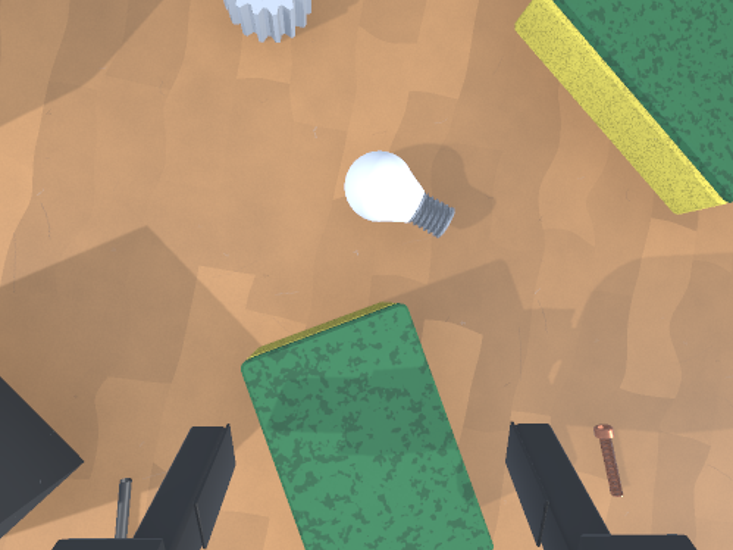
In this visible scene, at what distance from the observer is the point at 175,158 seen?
181 mm

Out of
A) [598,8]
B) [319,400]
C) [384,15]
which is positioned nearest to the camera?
[319,400]

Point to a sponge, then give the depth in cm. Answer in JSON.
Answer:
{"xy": [365, 440], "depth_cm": 14.5}

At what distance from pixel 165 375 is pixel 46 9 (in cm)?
15.2

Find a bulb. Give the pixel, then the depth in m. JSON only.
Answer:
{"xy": [392, 194], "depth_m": 0.165}

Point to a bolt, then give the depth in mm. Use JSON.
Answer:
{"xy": [608, 458], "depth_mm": 192}

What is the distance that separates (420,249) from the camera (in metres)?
0.19

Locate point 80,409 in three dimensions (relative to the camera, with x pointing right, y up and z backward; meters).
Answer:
(-0.110, -0.052, -0.172)

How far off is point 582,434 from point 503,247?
0.291 feet

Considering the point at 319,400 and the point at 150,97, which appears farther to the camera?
the point at 150,97

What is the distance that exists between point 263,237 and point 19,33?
4.86 inches

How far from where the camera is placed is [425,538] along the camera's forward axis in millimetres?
145

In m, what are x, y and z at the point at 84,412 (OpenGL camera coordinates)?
(-0.108, -0.053, -0.173)

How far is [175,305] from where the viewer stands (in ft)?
0.59

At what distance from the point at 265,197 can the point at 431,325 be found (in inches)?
3.44

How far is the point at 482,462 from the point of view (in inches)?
7.50

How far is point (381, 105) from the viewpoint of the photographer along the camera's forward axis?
19.2 centimetres

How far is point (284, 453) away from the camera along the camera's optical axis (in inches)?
5.56

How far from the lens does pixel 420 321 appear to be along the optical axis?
19.0 centimetres
